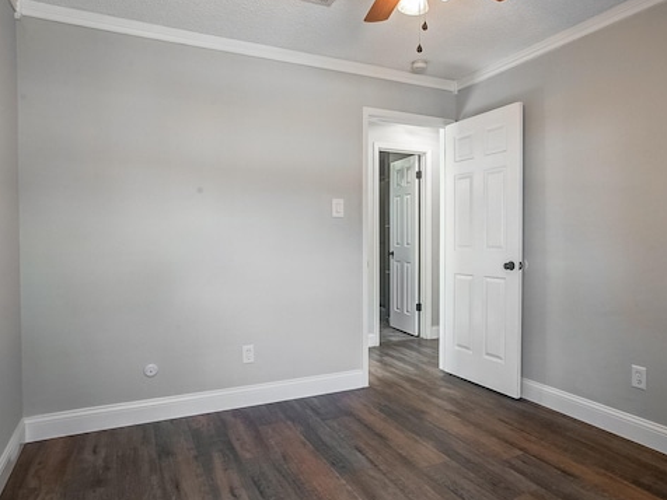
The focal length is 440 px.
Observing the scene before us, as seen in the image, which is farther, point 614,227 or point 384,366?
point 384,366

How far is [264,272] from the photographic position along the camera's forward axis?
322cm

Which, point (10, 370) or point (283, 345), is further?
point (283, 345)

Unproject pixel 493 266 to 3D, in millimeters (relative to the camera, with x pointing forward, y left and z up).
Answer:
(3331, -1226, -129)

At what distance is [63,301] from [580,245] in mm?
3268

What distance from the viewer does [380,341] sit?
16.6ft

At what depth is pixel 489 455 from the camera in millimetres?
2402

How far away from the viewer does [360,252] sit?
355 cm

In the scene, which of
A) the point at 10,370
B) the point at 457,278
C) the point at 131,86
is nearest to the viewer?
the point at 10,370

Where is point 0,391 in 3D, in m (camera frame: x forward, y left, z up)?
(2.20, 1.61, -0.69)

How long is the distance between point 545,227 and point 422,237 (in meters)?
2.00

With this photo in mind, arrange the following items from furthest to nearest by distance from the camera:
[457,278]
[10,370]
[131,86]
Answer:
[457,278] > [131,86] > [10,370]

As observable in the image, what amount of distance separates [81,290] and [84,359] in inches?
16.5

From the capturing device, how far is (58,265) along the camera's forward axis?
106 inches

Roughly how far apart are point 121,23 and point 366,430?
2.97 m

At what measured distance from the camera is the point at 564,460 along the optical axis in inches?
92.2

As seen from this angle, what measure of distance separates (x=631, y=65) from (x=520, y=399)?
233 centimetres

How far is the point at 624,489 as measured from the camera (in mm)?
2053

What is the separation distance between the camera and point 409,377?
378 cm

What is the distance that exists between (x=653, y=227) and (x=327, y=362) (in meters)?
2.34

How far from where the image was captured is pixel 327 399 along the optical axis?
330 centimetres

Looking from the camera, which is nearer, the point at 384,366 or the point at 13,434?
the point at 13,434

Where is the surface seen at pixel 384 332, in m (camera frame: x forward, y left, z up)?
(5.50, -0.64, -1.03)
